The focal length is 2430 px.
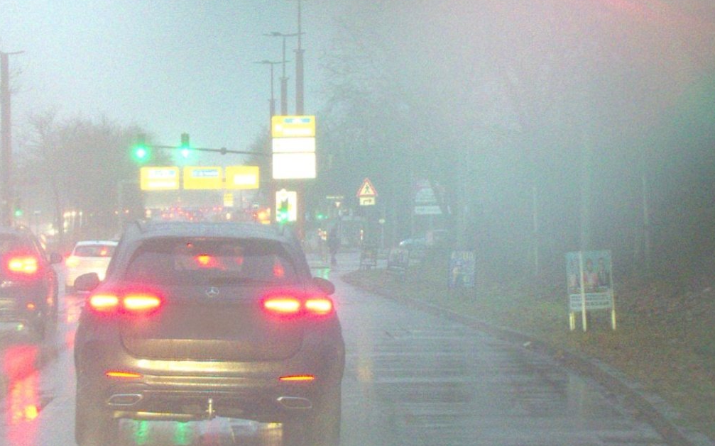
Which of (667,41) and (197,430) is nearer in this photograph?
(197,430)

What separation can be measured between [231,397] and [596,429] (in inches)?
105

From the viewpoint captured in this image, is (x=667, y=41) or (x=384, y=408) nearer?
(x=384, y=408)

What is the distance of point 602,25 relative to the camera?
16990mm

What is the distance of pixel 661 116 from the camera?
16.9 metres

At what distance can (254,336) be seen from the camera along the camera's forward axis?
52.2 ft

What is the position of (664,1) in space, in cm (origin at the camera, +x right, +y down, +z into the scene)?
(211, -152, 1691)

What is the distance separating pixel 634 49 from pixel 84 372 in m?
4.41

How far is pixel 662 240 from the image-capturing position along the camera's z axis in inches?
665

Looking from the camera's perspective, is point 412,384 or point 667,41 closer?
point 412,384

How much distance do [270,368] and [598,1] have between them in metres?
3.52

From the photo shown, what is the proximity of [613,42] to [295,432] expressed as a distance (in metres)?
3.52

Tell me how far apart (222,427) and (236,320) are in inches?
27.6

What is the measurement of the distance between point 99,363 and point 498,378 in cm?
262

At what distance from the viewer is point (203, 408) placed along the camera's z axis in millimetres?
15946

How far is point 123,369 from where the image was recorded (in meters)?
15.9

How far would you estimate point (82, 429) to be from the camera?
15804mm

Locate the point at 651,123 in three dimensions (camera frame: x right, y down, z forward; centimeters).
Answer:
(203, -68, 1699)

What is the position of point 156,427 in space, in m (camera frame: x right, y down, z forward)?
(-1.32, 1.33, 15.91)

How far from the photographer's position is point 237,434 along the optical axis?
52.1 feet

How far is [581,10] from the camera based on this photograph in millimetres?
16950
